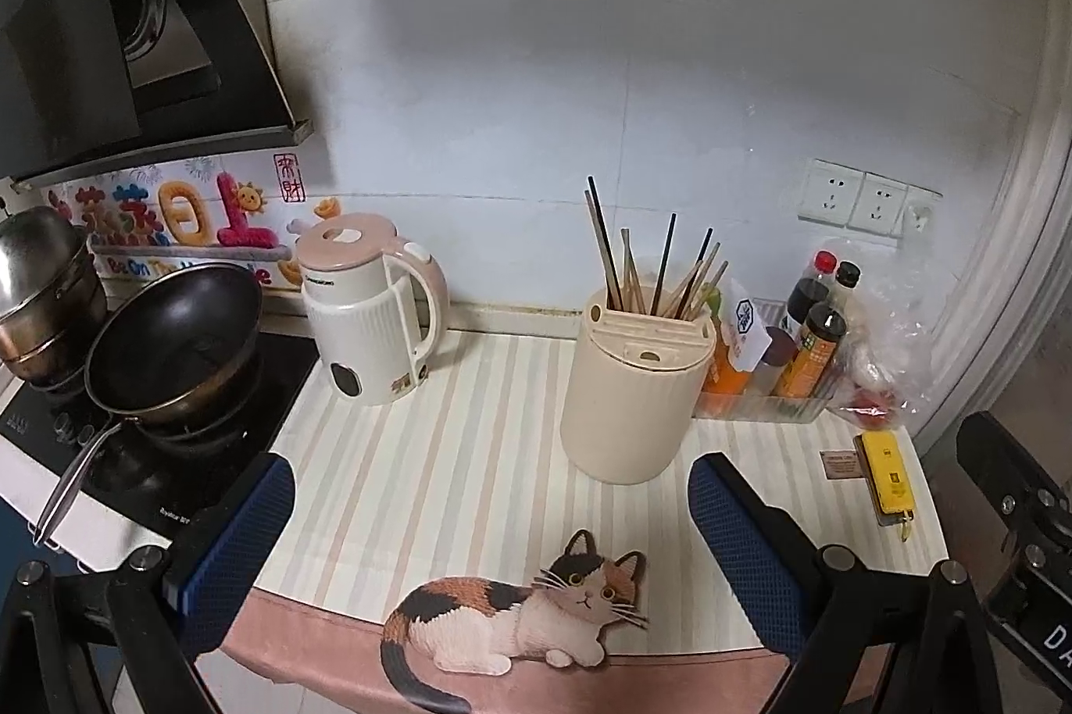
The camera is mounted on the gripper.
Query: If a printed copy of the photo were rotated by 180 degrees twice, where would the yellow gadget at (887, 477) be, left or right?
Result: Right
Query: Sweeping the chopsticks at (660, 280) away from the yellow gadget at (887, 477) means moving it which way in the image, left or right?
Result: Left
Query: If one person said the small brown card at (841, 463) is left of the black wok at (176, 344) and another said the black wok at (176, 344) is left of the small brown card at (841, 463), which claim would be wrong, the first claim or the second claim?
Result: The first claim
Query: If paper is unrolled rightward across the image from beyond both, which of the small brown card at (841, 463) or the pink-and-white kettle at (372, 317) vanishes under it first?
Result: The pink-and-white kettle
